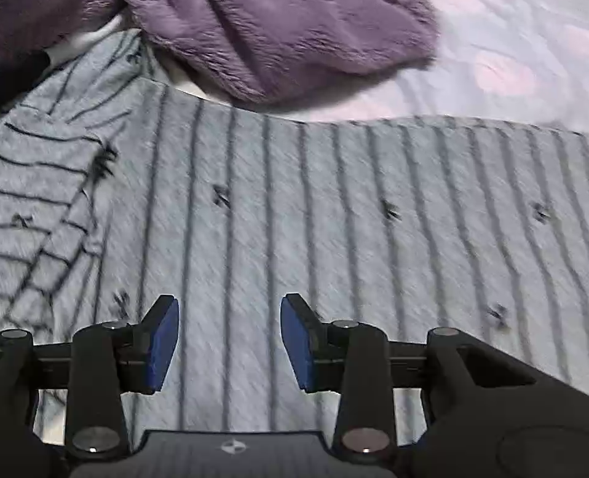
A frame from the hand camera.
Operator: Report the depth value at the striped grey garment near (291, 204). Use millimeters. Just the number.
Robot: 324
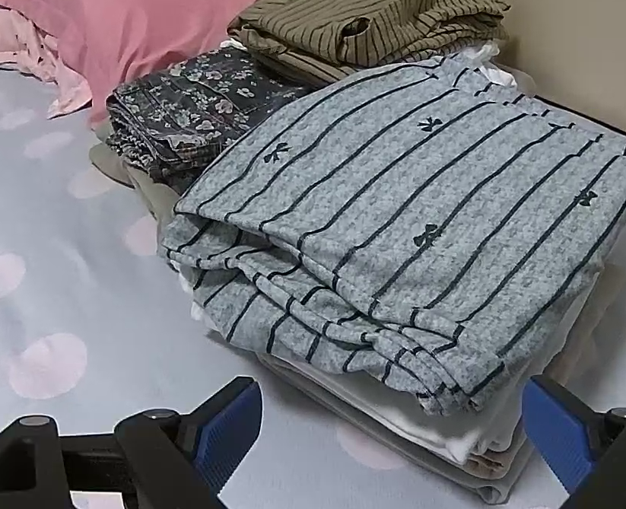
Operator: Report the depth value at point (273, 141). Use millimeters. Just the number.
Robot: 366
